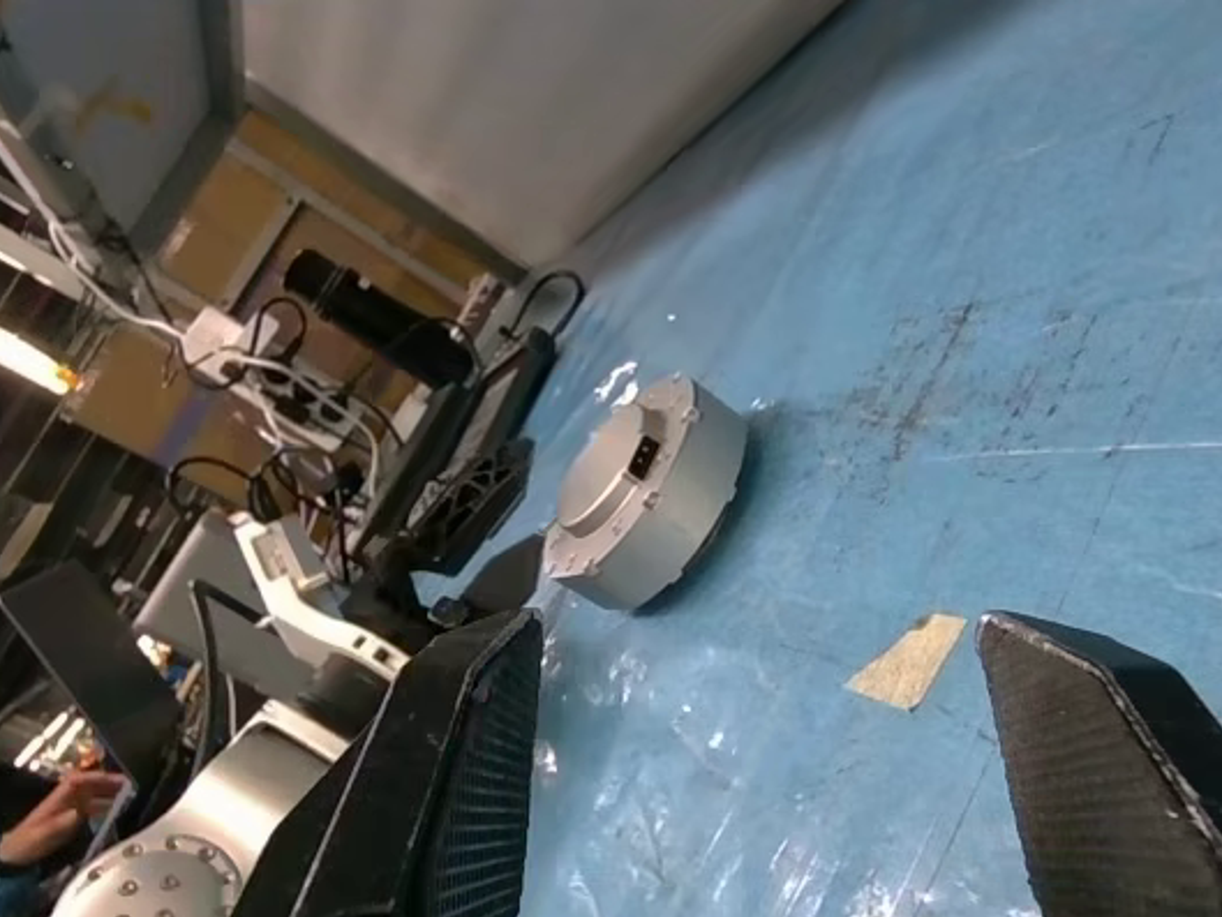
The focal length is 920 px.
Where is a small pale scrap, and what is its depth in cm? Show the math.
Position in the image: (902, 675)
Edge pixels: (875, 699), (966, 622)
Apparent span = sqrt((966 - 875)^2 + (699 - 622)^2) = 119 px
Real span ≈ 2.8 cm
Depth = focal length * real span / apparent span = 920 * 2.8 / 119 = 21.6 cm
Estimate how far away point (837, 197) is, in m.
0.398
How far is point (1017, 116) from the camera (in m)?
0.303
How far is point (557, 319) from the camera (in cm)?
89.1
